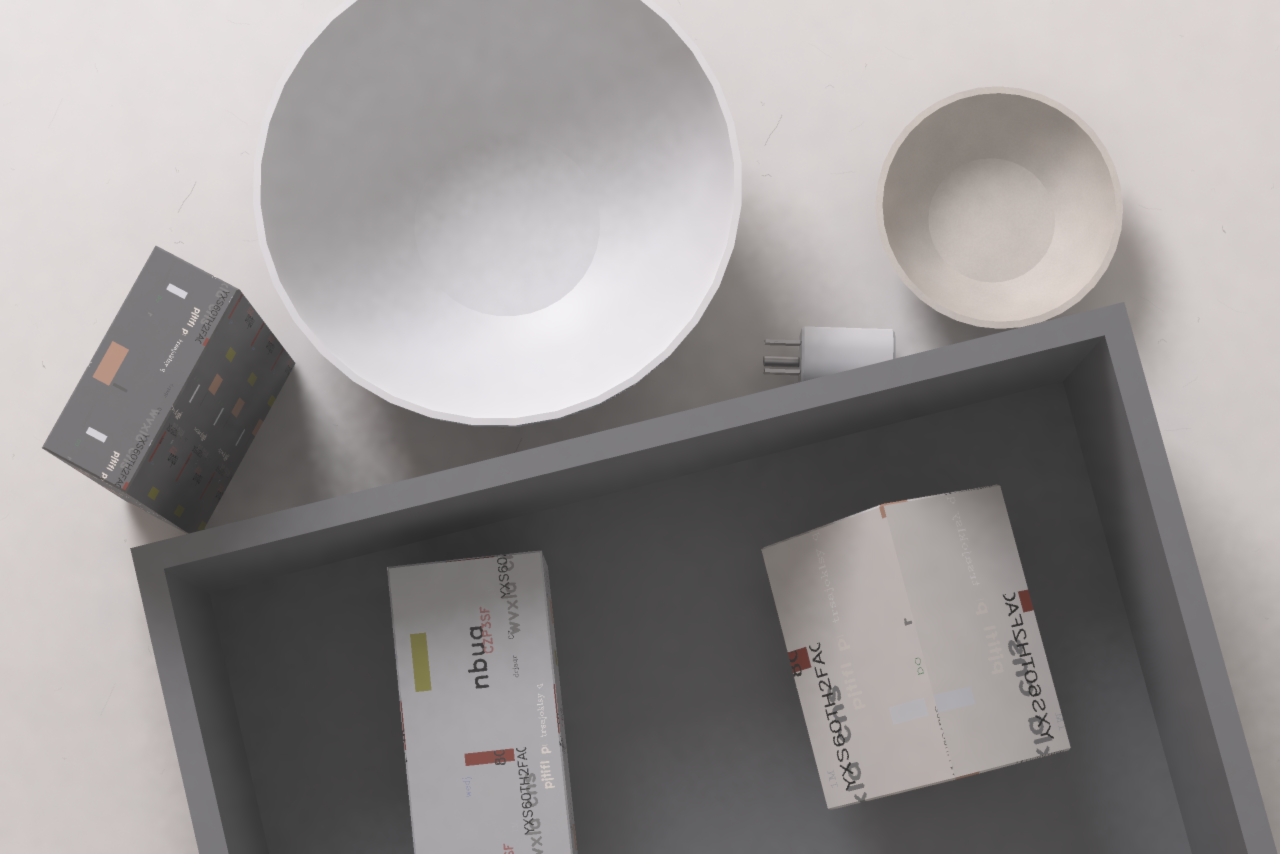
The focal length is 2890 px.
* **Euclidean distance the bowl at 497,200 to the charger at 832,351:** 16 cm
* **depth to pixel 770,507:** 124 cm
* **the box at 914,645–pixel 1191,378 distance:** 21 cm
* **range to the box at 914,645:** 113 cm
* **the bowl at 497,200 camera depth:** 126 cm
